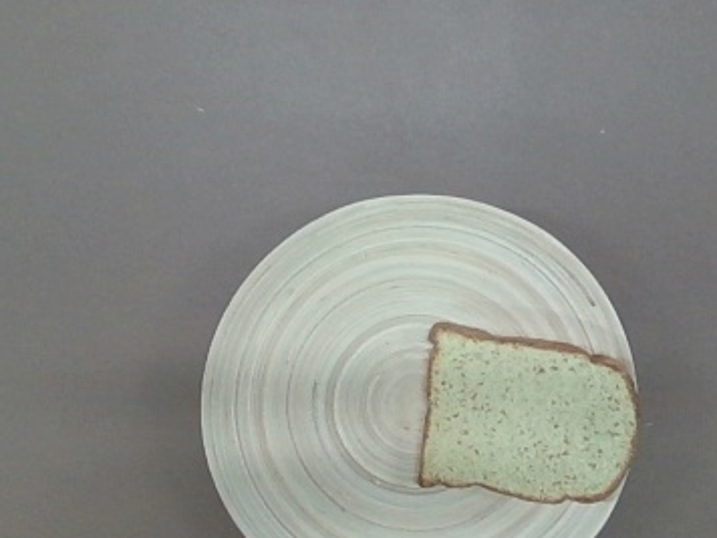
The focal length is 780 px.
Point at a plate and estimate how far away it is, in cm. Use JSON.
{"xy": [317, 357], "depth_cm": 55.1}
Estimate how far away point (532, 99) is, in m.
0.540
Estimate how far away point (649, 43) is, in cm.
53.2
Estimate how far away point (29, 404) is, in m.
0.574
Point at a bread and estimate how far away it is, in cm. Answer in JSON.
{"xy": [532, 420], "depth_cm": 52.1}
